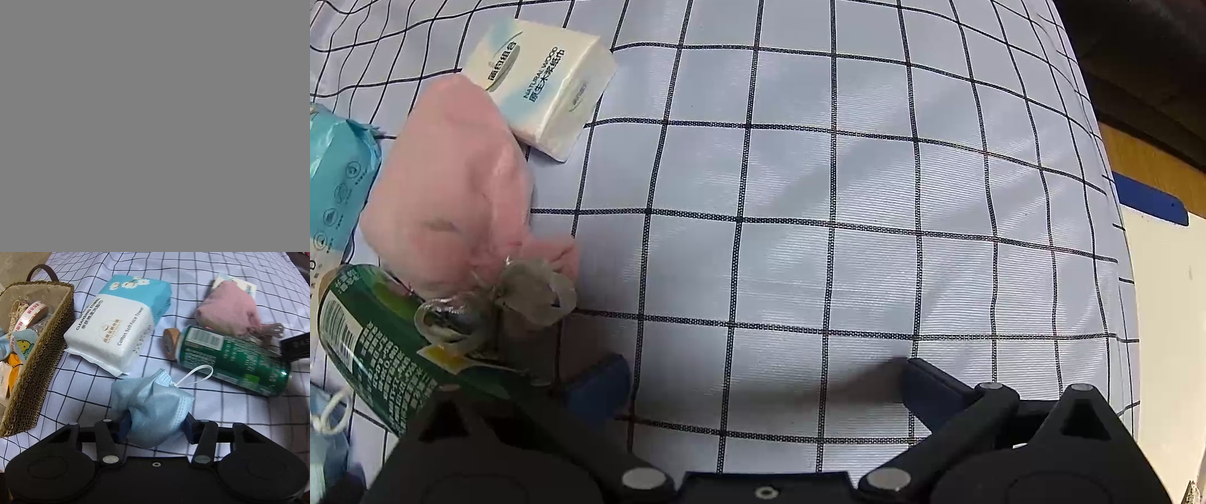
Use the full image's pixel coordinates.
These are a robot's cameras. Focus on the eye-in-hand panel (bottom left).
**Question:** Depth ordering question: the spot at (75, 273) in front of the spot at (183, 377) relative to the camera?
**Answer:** Nope.

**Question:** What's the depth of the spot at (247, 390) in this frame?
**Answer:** Approx. 172 millimetres.

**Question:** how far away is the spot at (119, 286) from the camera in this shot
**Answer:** Approx. 195 millimetres.

